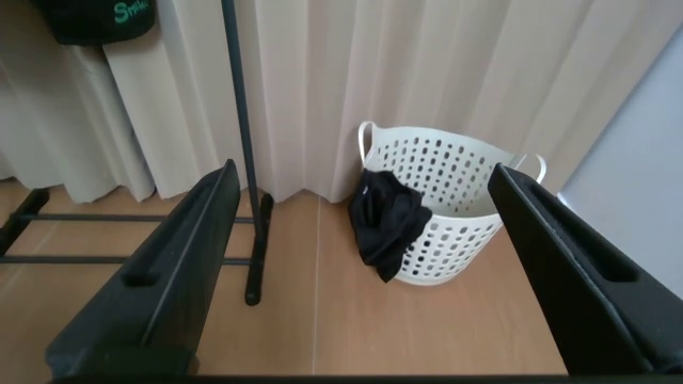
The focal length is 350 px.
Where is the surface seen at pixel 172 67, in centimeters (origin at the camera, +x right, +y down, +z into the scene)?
(-44.9, -33.3, 93.3)

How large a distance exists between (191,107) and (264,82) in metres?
0.238

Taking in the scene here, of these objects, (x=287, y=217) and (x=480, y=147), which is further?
(x=287, y=217)

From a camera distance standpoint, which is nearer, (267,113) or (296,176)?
(267,113)

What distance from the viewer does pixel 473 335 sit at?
95.2cm

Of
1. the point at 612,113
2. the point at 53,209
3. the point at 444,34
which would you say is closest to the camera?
the point at 444,34

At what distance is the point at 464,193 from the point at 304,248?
1.807 feet

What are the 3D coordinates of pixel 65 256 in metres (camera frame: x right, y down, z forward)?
(-0.808, 0.192, 1.018)

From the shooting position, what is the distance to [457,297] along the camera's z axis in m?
1.035

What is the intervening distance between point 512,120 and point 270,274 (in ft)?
2.813

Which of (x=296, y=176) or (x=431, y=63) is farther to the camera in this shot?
(x=296, y=176)

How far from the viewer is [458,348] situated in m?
0.923

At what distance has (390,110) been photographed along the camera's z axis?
40.71 inches

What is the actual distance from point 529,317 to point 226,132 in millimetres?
1052

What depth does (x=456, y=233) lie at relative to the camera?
839mm

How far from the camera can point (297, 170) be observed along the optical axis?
1.194m

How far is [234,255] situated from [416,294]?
56.6 centimetres

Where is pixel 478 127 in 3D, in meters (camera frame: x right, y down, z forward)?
(0.422, -0.194, 1.056)

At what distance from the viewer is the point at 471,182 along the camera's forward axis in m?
1.107

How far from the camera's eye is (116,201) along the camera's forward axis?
1191 mm

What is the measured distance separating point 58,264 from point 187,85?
651 millimetres

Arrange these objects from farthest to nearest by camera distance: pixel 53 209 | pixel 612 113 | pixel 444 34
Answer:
pixel 53 209 → pixel 612 113 → pixel 444 34

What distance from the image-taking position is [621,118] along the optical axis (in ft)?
3.307
